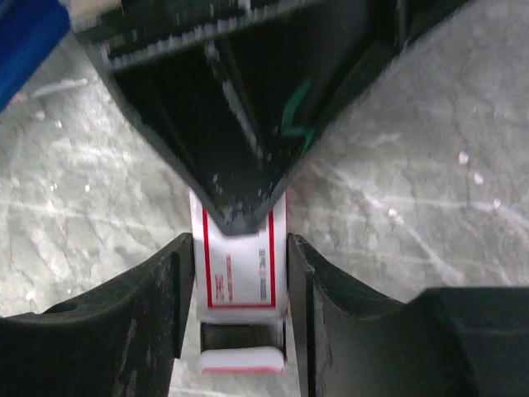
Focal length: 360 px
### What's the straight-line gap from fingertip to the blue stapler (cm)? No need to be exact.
12

